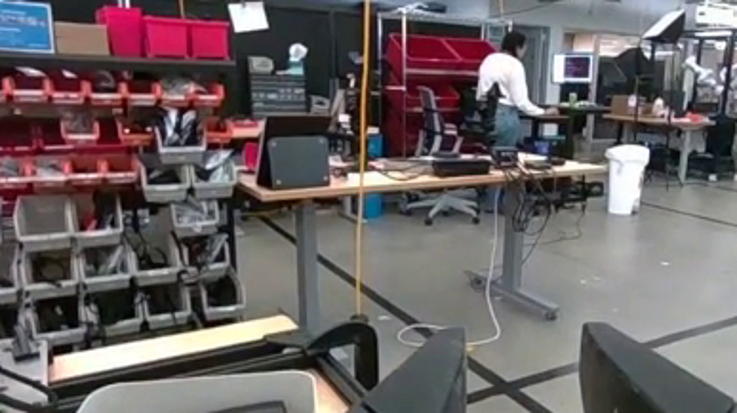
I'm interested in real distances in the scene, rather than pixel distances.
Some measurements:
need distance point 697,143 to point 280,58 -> Approximately 156.0 in.
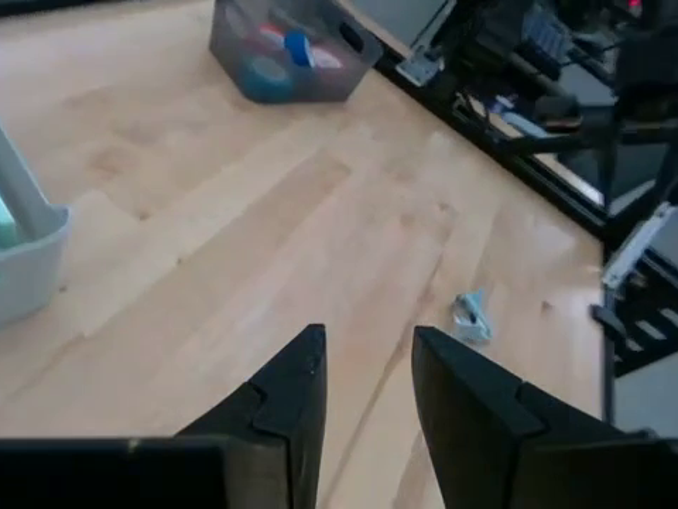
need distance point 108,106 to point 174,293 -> Approximately 8.3 in.
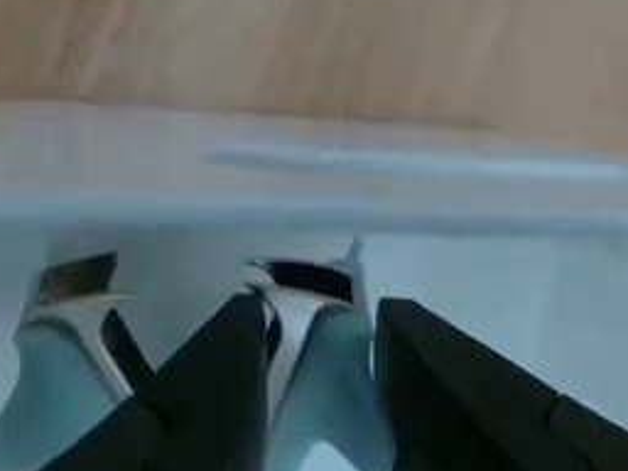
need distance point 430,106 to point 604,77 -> Approximately 1.5 in.
